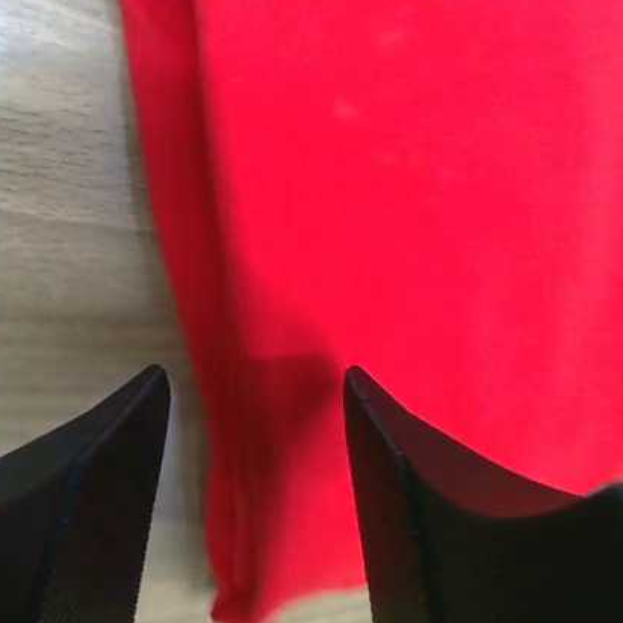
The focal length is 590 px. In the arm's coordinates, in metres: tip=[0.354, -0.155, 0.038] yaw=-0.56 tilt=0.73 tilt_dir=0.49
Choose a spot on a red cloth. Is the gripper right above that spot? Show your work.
Red cloth: pixel (477, 192)
Spot straight below the gripper: (241, 371)
Gap right in the picture ≈ 0.080 m
Gap up in the picture ≈ 0.044 m
Picture right, in the arm's axes = (cos(yaw), sin(yaw)) = (cos(-0.56), sin(-0.56)) = (0.847, -0.531)
Picture up, in the arm's axes = (-sin(yaw), cos(yaw)) = (0.531, 0.847)
Move = gap right × picture right + gap up × picture up = 0.080 × (0.847, -0.531) + 0.044 × (0.531, 0.847) = (0.091, -0.005) m
Goal = tip + move = (0.354, -0.155) + (0.091, -0.005) = (0.445, -0.160) m
Distance to move = √(0.091² + (-0.005)²) = 0.091 m
Lined up (within 0.02 m)? 0.091 ≥ 0.02, so no
